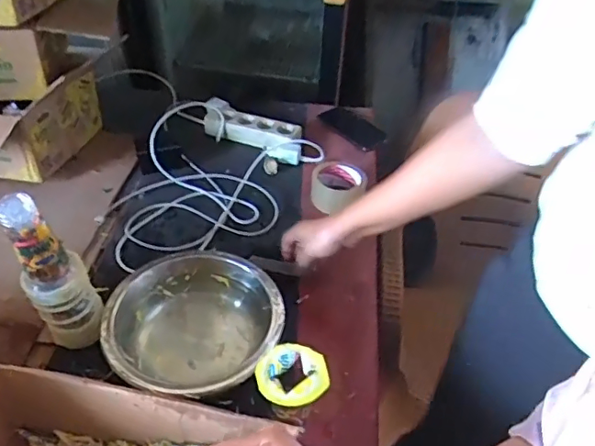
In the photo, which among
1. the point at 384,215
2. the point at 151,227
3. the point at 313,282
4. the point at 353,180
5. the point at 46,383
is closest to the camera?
the point at 46,383

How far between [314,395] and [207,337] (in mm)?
215

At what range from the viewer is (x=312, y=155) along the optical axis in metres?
1.052

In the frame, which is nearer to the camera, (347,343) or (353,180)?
(347,343)

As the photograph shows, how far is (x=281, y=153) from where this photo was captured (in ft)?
3.451

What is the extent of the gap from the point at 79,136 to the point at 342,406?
27.73 inches

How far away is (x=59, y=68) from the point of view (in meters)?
1.055

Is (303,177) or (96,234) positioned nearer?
(96,234)

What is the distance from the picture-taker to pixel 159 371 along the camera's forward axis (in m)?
0.666

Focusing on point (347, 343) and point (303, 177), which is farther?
point (303, 177)

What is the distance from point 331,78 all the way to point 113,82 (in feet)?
1.725

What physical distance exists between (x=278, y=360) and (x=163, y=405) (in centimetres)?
12.9

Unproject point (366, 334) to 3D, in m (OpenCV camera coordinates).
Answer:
(0.102, 0.165, 0.787)

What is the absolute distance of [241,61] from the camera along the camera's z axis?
149.4 cm

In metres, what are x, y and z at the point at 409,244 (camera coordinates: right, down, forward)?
(0.291, 0.056, 1.393)

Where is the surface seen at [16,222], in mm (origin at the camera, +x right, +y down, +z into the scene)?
(-307, -1, 581)

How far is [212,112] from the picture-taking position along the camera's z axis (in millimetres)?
1111

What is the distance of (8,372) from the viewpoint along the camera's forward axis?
54.8cm

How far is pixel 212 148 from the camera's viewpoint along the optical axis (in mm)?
1115

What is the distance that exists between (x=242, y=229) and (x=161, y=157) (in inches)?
8.53

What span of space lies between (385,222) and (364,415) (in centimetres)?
25.2

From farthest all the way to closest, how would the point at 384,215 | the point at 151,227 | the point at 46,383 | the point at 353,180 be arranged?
the point at 353,180 > the point at 151,227 > the point at 384,215 > the point at 46,383

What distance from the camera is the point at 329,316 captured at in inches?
31.09
